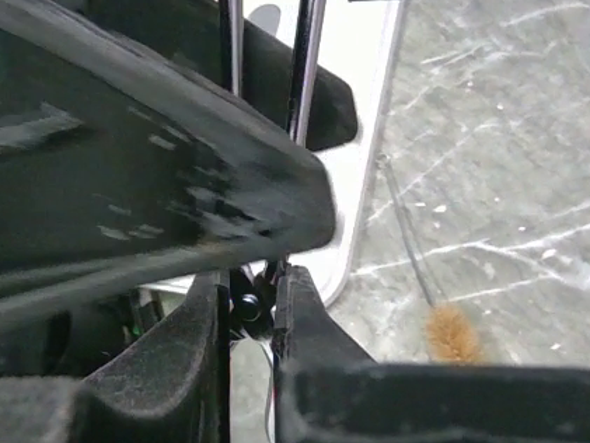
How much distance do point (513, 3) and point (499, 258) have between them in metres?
0.168

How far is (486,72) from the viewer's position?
1.242 ft

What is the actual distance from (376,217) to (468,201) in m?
0.059

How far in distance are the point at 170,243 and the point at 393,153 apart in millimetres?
325

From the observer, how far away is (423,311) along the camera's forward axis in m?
0.352

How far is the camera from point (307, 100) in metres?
0.115

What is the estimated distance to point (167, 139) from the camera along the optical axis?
79 millimetres

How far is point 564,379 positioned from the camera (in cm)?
3.5

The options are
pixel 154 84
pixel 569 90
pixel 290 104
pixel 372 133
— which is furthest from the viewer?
pixel 372 133

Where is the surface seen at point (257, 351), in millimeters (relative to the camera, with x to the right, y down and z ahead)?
(-25, 84, 401)

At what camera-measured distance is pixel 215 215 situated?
82 mm

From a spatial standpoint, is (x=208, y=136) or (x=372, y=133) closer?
(x=208, y=136)

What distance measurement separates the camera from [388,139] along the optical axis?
1.310 ft

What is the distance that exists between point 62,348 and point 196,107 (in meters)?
0.355

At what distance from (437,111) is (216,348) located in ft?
1.043

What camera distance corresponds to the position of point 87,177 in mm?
82

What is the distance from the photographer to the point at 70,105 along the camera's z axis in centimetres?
7.8

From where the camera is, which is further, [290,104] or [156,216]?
[290,104]

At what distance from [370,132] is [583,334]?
0.579 feet

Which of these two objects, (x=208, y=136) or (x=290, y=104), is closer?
(x=208, y=136)

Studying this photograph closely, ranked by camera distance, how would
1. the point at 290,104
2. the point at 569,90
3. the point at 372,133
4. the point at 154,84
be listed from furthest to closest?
the point at 372,133
the point at 569,90
the point at 290,104
the point at 154,84

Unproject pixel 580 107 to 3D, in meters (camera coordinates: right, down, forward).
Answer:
(0.162, -0.065, 0.342)

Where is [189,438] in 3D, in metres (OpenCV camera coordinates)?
(-0.012, 0.025, 0.072)
